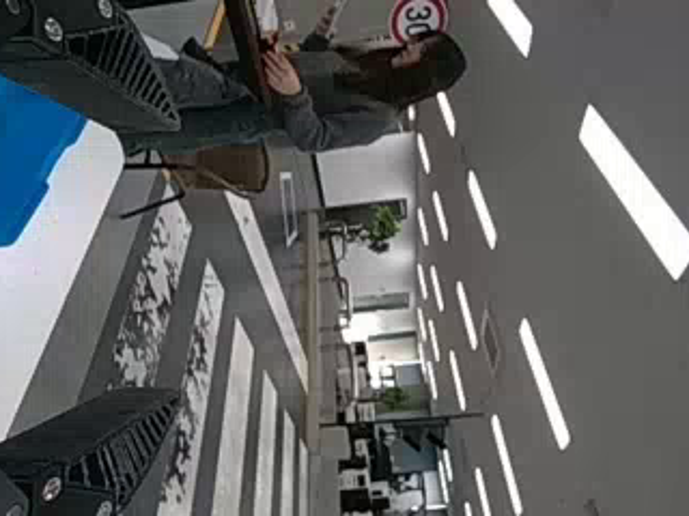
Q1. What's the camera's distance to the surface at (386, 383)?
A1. Roughly 35.9 feet.

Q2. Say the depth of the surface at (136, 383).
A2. Roughly 7.4 feet.

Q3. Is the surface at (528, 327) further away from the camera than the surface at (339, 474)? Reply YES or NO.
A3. NO.

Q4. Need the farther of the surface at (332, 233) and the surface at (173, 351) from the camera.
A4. The surface at (332, 233).

